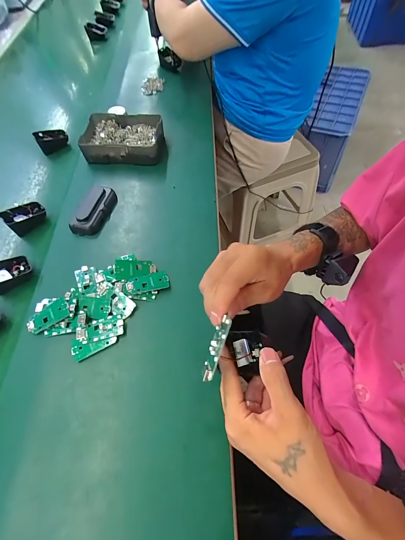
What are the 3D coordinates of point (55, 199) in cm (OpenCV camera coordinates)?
(-30.9, -14.9, 55.1)

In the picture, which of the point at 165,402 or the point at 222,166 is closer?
the point at 165,402

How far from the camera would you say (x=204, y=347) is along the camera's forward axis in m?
0.353

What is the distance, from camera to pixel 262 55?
61.0 cm

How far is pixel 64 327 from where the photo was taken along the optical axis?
37.7cm

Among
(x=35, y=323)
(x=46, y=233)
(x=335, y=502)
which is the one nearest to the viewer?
(x=335, y=502)

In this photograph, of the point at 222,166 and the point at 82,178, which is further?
the point at 222,166

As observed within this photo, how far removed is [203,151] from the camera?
1.932 ft

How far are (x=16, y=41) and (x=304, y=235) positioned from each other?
1.428 metres

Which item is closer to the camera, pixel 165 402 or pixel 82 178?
pixel 165 402

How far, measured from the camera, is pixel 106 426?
0.318m

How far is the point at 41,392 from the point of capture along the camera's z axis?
13.84 inches

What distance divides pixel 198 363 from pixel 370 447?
0.910 ft

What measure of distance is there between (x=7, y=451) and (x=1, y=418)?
0.042 meters

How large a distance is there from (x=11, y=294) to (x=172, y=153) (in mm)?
419

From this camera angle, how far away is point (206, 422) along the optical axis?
12.80 inches

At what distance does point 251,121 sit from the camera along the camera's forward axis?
2.410 feet

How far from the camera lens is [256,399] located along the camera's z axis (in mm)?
276

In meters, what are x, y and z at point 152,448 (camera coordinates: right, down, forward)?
(-0.059, 0.213, 0.311)

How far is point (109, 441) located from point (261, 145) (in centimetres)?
80.4

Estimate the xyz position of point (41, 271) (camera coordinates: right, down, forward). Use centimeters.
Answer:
(-27.8, 0.3, 45.1)

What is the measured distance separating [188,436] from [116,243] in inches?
12.45

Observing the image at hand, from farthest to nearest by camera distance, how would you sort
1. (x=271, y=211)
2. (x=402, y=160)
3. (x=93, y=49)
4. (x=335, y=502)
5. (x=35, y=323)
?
(x=271, y=211)
(x=93, y=49)
(x=35, y=323)
(x=402, y=160)
(x=335, y=502)
